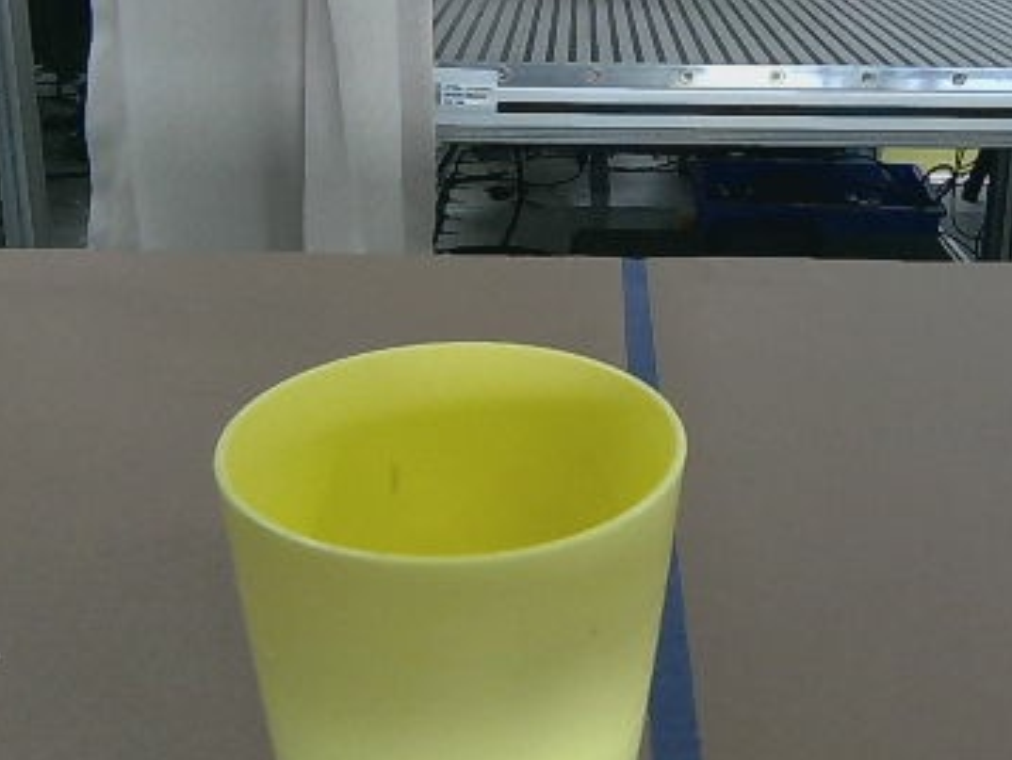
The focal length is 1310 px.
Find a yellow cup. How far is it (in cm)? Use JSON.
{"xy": [453, 509], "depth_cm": 26.0}
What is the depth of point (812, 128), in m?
1.15
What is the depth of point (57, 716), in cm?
28.0
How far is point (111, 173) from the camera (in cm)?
107.7
